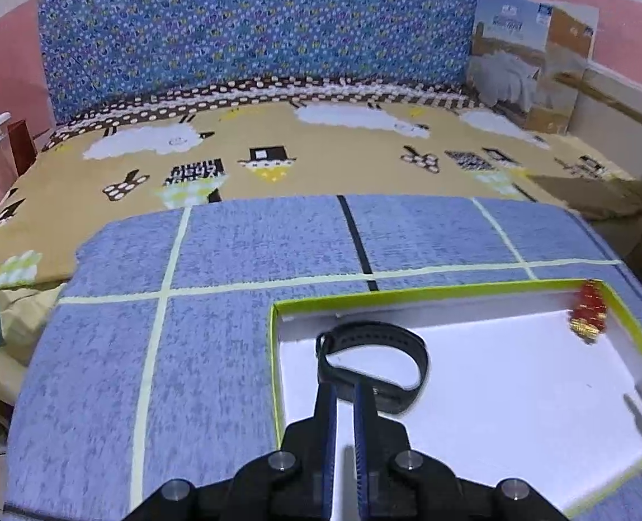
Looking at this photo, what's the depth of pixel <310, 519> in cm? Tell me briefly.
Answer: 5.7 cm.
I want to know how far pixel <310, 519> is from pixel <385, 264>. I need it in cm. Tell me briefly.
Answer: Roughly 23.0 cm in a straight line.
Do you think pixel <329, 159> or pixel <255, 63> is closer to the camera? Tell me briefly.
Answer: Closer: pixel <329, 159>
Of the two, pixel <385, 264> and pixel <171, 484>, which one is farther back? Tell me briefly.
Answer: Pixel <385, 264>, I'd say.
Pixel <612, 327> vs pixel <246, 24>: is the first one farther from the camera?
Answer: nope
